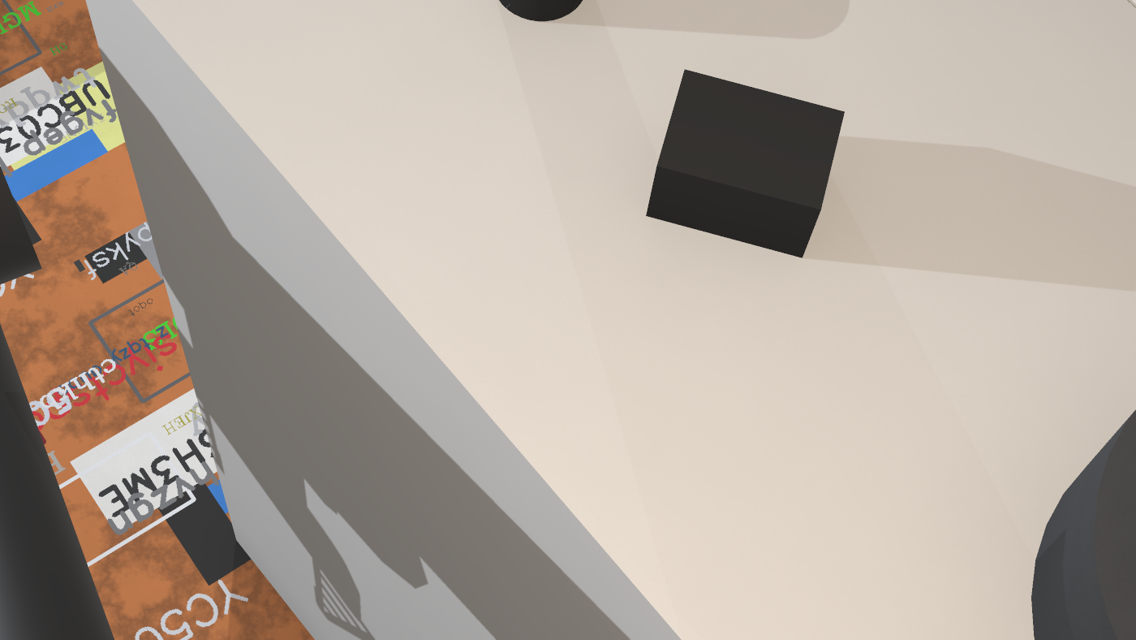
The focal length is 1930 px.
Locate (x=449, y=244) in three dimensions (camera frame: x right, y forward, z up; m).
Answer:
(-0.030, 0.493, 0.019)

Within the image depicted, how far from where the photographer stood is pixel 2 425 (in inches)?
18.26

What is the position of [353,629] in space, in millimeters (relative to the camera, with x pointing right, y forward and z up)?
(-95, 858, -137)

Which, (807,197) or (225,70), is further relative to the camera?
(225,70)

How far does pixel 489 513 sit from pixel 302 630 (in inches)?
18.94

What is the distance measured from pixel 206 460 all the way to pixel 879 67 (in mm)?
587

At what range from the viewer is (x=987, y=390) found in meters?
0.485

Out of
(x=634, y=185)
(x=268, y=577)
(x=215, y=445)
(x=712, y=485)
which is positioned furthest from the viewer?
(x=268, y=577)

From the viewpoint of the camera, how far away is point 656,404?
47.8 centimetres

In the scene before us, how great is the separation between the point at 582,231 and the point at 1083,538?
149mm

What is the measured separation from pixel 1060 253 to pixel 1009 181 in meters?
0.024

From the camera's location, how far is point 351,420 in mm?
604

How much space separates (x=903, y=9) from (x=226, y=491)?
49.9 centimetres

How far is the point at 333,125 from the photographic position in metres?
0.505

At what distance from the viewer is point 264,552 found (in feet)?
3.099

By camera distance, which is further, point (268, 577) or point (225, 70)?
point (268, 577)

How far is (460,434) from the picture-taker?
50.6cm

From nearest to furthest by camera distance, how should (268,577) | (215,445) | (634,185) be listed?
(634,185)
(215,445)
(268,577)

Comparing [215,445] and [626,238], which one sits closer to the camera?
[626,238]

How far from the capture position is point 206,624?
0.985 meters

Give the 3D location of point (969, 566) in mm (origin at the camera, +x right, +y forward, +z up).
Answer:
(97, 465, -59)

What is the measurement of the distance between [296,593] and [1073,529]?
56.4 centimetres

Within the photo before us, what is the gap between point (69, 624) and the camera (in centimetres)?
41.2
